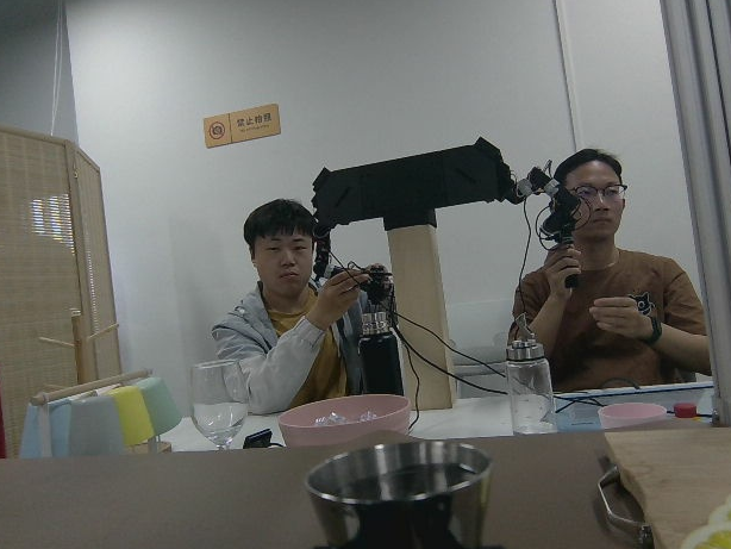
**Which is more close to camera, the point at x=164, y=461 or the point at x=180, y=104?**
The point at x=164, y=461

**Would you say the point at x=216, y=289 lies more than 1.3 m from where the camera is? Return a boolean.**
True

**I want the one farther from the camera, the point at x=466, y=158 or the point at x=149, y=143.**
The point at x=149, y=143

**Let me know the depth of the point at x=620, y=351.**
About 1.43 m

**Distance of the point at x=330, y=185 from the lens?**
About 1.24 m

